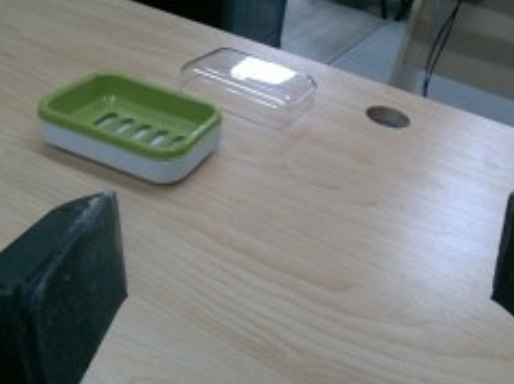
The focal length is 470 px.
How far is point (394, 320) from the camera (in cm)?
28.6
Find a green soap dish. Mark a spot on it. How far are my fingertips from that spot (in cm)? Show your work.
Where the fingertips would meet: pixel (321, 229), depth ≈ 11.2 cm
Green soap dish: pixel (156, 132), depth ≈ 39.6 cm
Ahead = object depth − fingertip depth = 39.6 − 11.2 = 28.4 cm
Right of the fingertips ≈ -11.6 cm
Down from the fingertips ≈ -6.5 cm
Straight-line distance = √(ahead² + right² + down²) = √(28.4² + (-11.6)² + (-6.5)²) = 31.4 cm
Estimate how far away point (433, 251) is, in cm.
34.4
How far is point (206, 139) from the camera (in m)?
0.37
